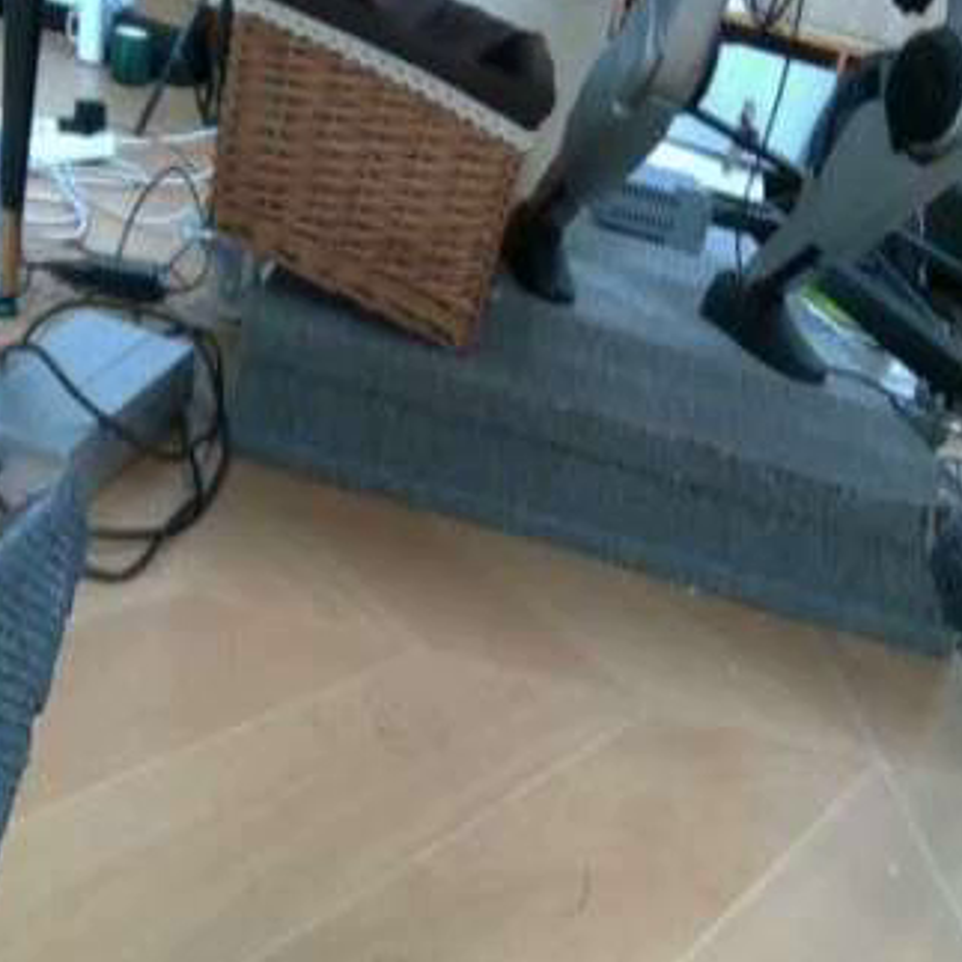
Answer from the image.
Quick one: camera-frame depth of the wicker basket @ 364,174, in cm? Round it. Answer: 94 centimeters
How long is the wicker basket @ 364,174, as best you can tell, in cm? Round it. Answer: 29 centimeters
